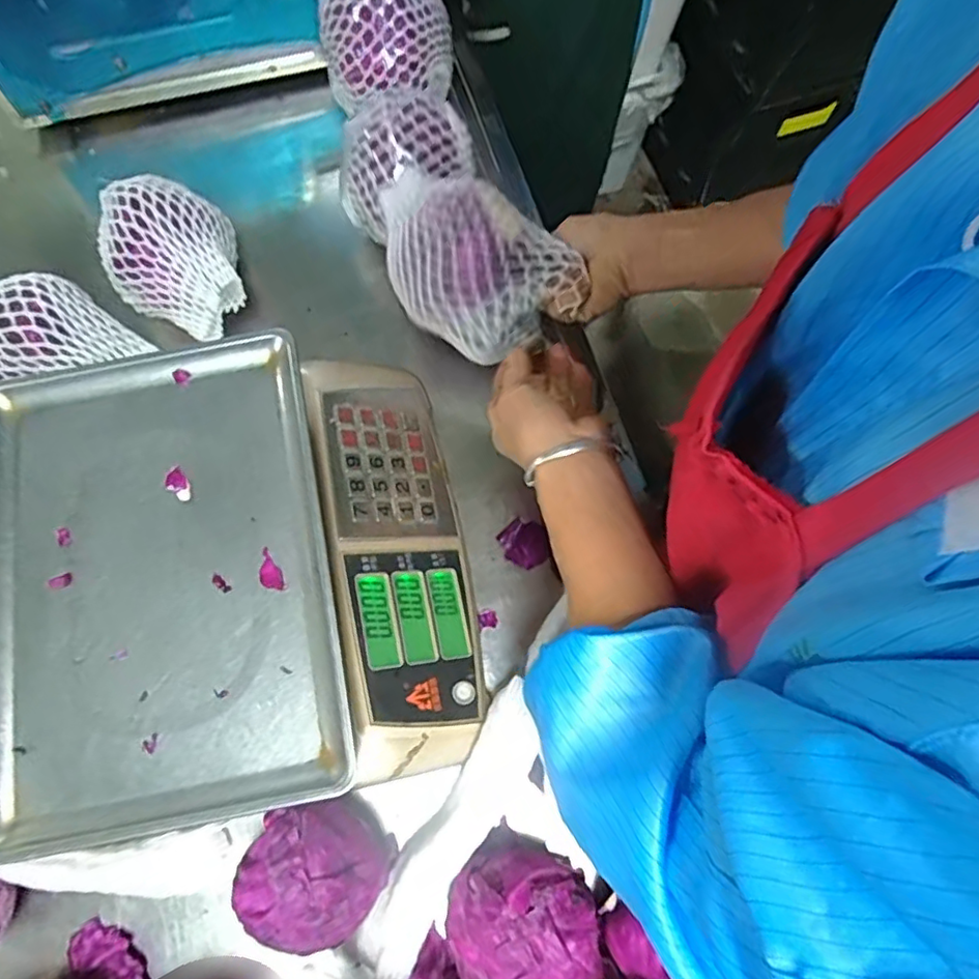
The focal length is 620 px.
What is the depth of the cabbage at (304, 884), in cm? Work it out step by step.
Edge pixels: (235, 874), (389, 874)
Physical span: about 10.9 cm
Span in pixels = 389 - 235 = 154 px
Distance from the camera = focal length * physical span / span in pixels = 620 * 10.9 / 154 = 43.9 cm
